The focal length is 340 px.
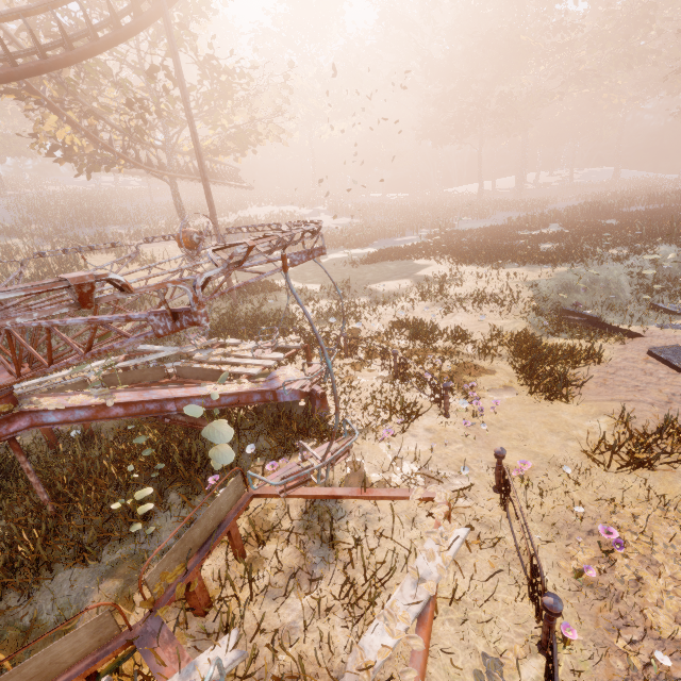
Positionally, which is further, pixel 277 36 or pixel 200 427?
pixel 277 36

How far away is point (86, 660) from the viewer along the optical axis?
308 centimetres

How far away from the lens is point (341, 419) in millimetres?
7191

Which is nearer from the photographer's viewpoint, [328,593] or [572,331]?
[328,593]

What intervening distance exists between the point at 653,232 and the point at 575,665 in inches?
900

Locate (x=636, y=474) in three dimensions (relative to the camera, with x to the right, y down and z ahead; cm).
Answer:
(441, 199, 506)

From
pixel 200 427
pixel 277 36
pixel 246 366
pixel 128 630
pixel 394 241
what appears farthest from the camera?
pixel 277 36

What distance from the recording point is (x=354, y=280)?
18.5 meters

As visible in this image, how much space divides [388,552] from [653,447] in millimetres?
4631

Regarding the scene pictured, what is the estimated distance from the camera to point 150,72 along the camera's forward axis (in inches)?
654

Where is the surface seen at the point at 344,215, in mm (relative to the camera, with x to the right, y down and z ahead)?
(493, -16546, 45062)

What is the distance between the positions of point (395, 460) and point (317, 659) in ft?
10.2

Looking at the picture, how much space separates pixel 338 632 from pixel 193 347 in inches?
323

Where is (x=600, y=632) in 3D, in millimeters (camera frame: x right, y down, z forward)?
(2562, 2877, 3354)

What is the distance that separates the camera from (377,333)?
475 inches

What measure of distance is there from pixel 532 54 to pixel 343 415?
56997mm

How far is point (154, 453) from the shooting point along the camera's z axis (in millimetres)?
6328

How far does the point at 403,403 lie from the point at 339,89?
54135 mm

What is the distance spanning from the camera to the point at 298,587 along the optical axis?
4.15m

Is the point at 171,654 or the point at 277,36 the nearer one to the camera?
the point at 171,654

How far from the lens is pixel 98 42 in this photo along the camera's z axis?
1158 centimetres

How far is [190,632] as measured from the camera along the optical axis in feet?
12.6

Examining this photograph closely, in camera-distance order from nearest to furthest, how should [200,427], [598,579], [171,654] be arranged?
[171,654] → [598,579] → [200,427]
